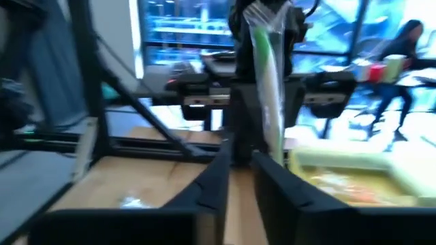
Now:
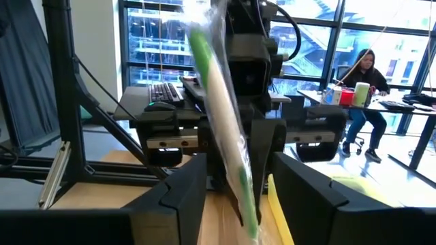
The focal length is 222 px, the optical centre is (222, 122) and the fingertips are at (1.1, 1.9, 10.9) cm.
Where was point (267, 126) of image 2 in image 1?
[291, 90]
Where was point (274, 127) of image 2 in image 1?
[296, 90]
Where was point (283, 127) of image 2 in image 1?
[303, 90]
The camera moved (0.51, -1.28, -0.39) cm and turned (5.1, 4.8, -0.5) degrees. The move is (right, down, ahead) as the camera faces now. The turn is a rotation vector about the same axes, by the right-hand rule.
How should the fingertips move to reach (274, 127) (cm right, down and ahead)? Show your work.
Same point in image 1: (296, 90)
Lens distortion: small
Without the rotation = (296, 90) rotated by (-5.1, -4.8, 0.5) degrees = (275, 111)
Disparity in y = 111 - 127 = -16 px
Pixels from centre = 111 - 122 = -11 px
Depth = (focal length · move down - pixels from centre · move ahead) / disparity = (222 · (-1.28) - (-11) · (-0.39)) / (-16) = (-284.16 - 4.29) / (-16) = -288.45 / (-16) = 18.0 cm
Right of the camera = (x - centre x) · depth / focal length = (274 - 222) · 18.0 / 222 = 4.2 cm
Down from the camera = (y - centre y) · depth / focal length = (127 - 122) · 18.0 / 222 = 0.4 cm
From the fingertips = (right, down, depth) - fingertips = (4.2, 0.4, 18.0) - (1.1, 1.9, 10.9) = (3.1, -1.5, 7.1) cm
If I closed now, would that point be between the fingertips? no
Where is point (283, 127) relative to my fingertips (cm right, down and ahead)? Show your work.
Same point in image 1: (303, 90)
Lens distortion: small
Without the rotation = (303, 90) rotated by (-5.1, -4.8, 0.5) degrees = (282, 111)
Disparity in y = 111 - 127 = -16 px
Pixels from centre = 111 - 122 = -11 px
Depth = (focal length · move down - pixels from centre · move ahead) / disparity = (222 · (-1.28) - (-11) · (-0.39)) / (-16) = (-284.16 - 4.29) / (-16) = -288.45 / (-16) = 18.0 cm
Right of the camera = (x - centre x) · depth / focal length = (283 - 222) · 18.0 / 222 = 4.9 cm
Down from the camera = (y - centre y) · depth / focal length = (127 - 122) · 18.0 / 222 = 0.4 cm
From the fingertips = (right, down, depth) - fingertips = (4.9, 0.4, 18.0) - (1.1, 1.9, 10.9) = (3.8, -1.5, 7.1) cm
If I closed now, would that point be between the fingertips? no
